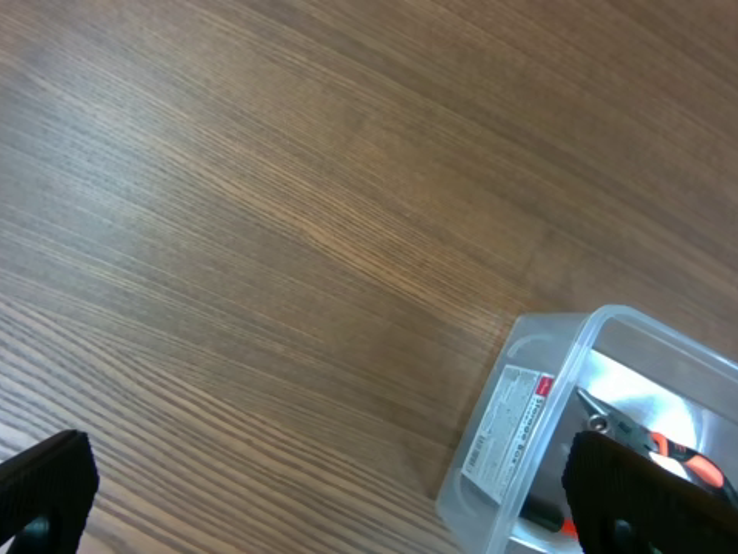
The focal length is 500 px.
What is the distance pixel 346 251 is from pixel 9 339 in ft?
0.734

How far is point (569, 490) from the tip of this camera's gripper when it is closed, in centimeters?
4.7

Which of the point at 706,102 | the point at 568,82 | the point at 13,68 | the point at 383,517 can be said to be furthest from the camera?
the point at 706,102

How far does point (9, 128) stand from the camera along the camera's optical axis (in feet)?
0.973

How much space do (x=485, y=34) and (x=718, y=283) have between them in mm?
281

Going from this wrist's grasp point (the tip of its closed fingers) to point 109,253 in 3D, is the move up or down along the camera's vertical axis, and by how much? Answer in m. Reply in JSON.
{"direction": "up", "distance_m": 0.050}

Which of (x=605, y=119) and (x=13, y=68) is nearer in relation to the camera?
(x=13, y=68)

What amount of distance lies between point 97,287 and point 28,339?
0.053 m

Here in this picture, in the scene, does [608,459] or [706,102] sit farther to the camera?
[706,102]

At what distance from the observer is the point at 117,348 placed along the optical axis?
312mm

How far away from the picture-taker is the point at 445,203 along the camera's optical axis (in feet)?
1.213

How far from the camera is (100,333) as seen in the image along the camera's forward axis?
31.0cm

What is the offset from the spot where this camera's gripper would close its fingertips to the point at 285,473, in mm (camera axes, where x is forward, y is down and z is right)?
(245, 101, -50)

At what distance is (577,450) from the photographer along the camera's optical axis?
96mm

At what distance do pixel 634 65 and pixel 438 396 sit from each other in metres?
0.305

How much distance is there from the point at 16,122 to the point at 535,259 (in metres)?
0.369

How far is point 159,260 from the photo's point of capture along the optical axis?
319 mm

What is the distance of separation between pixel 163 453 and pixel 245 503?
0.065 meters

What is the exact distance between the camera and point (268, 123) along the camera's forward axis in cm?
33.8

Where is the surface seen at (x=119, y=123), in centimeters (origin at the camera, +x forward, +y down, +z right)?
(31.3, -9.9, -16.2)

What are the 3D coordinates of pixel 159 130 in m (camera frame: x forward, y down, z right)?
(0.319, -0.097, -0.138)

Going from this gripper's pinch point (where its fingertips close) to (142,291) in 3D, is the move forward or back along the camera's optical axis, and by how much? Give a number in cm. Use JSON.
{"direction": "forward", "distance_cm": 22.1}

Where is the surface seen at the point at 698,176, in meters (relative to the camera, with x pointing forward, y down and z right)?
(0.426, -0.083, 0.270)

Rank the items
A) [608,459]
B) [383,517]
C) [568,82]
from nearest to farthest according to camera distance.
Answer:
[608,459] → [383,517] → [568,82]

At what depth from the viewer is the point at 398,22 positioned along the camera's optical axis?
0.362m

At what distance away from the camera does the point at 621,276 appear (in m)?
0.408
